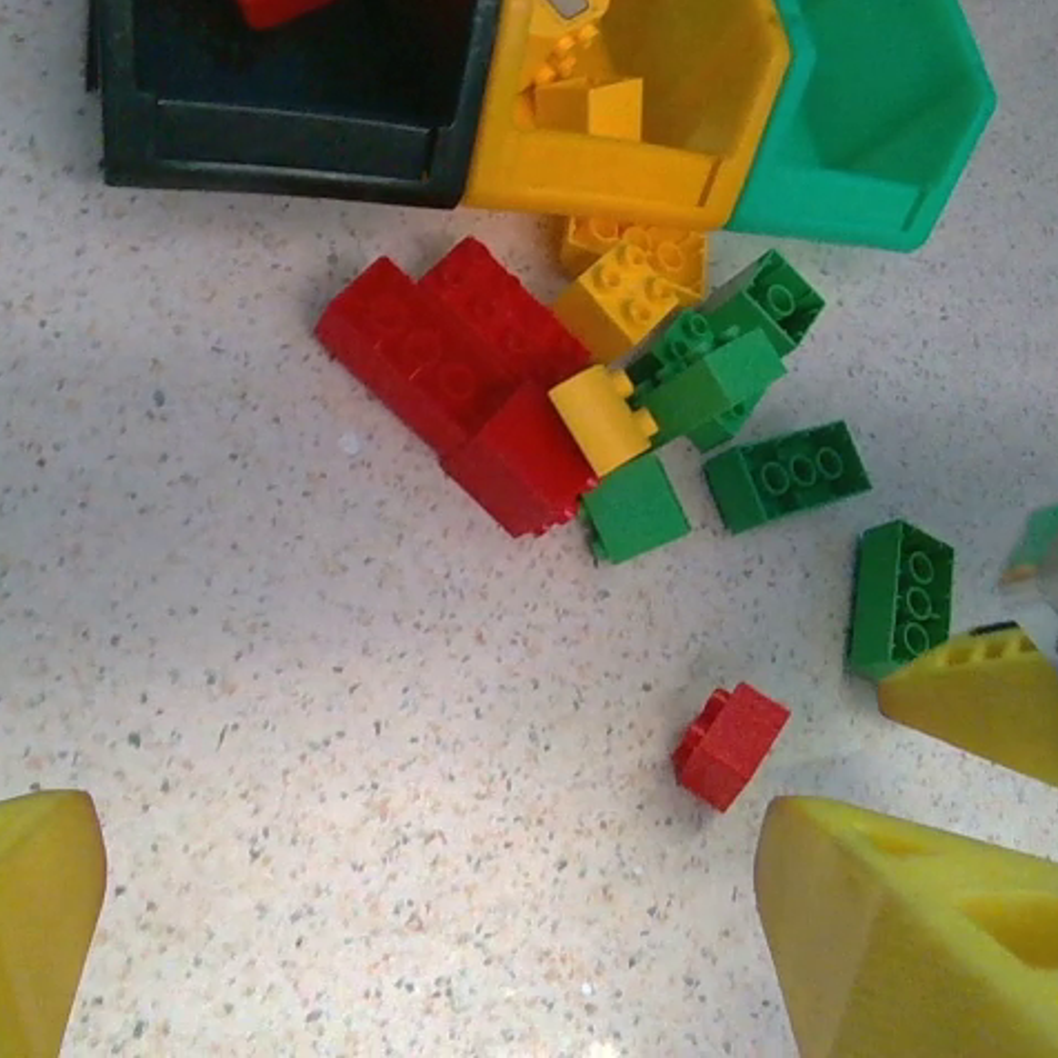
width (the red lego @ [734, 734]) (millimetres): 25
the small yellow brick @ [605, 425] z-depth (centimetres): 27.4
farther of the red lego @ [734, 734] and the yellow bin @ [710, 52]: yellow bin
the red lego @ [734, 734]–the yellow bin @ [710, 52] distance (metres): 0.264
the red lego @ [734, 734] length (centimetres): 4.1
